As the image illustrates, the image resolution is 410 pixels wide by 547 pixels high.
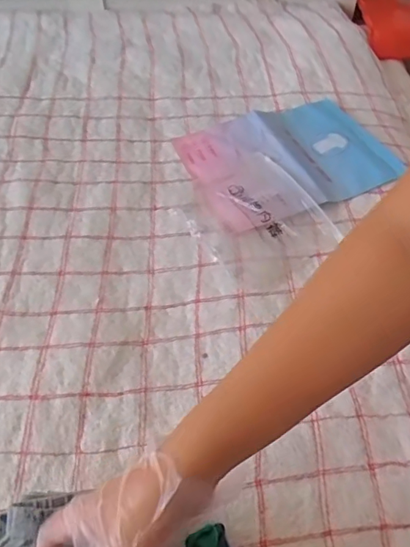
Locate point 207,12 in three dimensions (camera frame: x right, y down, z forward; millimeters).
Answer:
(6, -663, 1224)

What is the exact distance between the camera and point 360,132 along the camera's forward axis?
907mm

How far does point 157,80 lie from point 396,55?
0.583 m

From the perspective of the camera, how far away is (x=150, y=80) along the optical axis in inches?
40.53

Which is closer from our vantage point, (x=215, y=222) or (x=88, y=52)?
(x=215, y=222)

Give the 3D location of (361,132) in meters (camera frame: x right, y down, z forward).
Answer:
(0.293, -0.265, 0.911)

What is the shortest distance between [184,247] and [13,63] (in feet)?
2.098

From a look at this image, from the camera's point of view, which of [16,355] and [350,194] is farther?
[350,194]

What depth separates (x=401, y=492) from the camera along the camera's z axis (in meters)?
0.519

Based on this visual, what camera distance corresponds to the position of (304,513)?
0.509 meters

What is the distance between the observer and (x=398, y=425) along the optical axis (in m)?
0.566

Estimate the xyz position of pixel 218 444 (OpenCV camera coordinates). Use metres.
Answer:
(0.008, 0.101, 0.293)

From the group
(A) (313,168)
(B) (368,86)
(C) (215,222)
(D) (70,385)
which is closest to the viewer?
(D) (70,385)

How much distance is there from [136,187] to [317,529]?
0.563 m

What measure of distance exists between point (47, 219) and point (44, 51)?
52.4 centimetres

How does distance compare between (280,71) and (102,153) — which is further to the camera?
(280,71)

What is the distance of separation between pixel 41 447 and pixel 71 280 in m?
0.234

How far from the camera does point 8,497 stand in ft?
1.715

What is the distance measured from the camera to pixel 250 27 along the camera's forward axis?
3.926ft

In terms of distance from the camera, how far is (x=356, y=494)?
20.40 inches

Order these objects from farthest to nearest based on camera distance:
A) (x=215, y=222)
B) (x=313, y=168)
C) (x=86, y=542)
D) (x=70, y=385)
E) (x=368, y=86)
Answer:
1. (x=368, y=86)
2. (x=313, y=168)
3. (x=215, y=222)
4. (x=70, y=385)
5. (x=86, y=542)

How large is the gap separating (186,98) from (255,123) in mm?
181

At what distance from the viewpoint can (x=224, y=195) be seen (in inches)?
31.05
